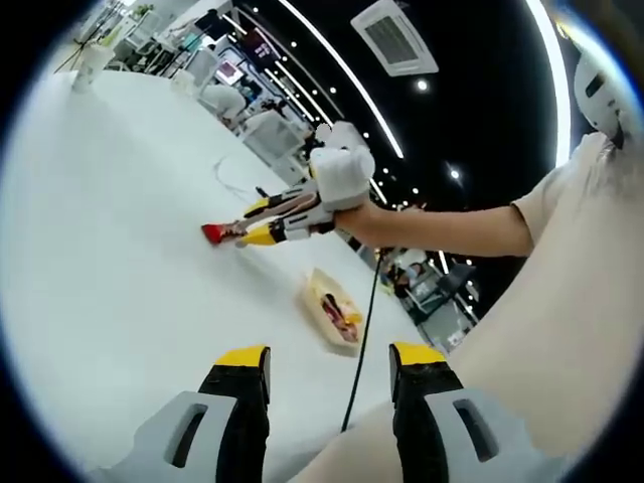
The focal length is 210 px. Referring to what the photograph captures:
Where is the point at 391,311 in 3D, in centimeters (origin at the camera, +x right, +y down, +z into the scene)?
(38.6, 38.1, 117.9)

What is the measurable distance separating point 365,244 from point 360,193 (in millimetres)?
95

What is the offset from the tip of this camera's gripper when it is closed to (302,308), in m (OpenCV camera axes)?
(-0.041, 0.062, 0.253)

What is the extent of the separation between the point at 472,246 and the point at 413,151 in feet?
14.391

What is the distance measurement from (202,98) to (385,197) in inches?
183.69

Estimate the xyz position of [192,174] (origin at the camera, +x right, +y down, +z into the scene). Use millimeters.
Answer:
(-259, -140, 338)

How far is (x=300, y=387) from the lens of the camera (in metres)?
0.223

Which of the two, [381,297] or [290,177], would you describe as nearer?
[381,297]

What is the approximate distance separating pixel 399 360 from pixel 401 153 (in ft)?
15.447

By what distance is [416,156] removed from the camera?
154.86 inches

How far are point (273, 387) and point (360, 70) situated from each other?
4204mm

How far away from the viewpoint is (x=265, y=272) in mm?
356

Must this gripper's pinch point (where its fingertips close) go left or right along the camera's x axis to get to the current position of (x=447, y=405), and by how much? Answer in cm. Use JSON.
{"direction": "right", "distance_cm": 4.2}

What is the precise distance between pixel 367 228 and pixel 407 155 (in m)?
4.675

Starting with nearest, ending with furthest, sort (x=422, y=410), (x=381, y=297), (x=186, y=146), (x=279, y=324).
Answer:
(x=422, y=410) < (x=279, y=324) < (x=186, y=146) < (x=381, y=297)

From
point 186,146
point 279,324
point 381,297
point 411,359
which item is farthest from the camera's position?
point 381,297

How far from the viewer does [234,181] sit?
1.652 ft

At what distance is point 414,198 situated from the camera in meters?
5.010

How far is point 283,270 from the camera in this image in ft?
1.367

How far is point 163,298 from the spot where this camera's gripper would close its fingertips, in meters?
0.154

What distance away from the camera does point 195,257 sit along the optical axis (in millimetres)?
230

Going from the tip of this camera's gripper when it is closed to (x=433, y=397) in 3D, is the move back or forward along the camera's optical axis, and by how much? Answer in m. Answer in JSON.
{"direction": "back", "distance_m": 0.071}

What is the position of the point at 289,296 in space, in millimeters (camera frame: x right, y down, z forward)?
(-66, 88, 368)

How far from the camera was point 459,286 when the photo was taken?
6.052ft

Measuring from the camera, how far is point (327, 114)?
194.78 inches

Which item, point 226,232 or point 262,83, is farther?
point 262,83
